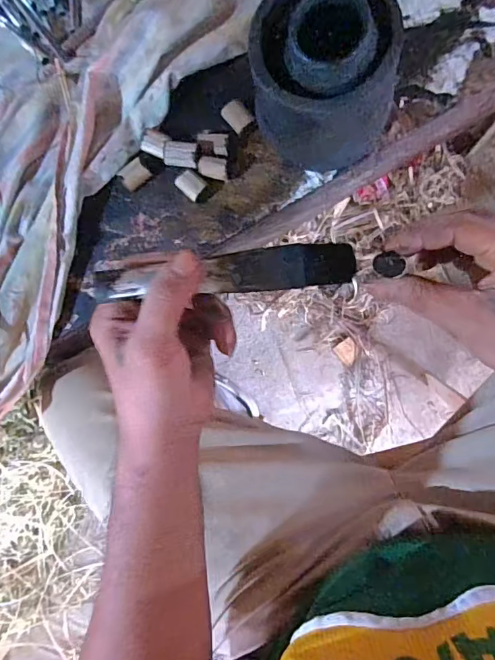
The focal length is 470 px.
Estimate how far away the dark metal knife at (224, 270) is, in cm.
27.9
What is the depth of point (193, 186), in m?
0.413
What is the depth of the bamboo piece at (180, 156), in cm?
41.1
